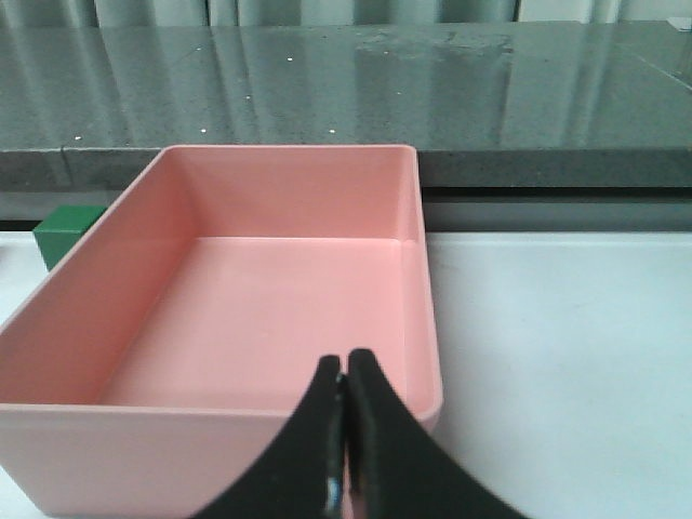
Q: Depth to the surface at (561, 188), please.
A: Approx. 54.0 cm.
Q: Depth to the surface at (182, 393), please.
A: Approx. 38.0 cm.
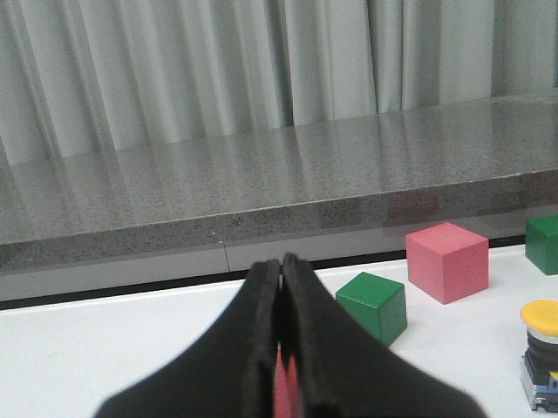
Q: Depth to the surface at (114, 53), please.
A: Approx. 112.6 cm.
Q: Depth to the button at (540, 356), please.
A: Approx. 31.4 cm.
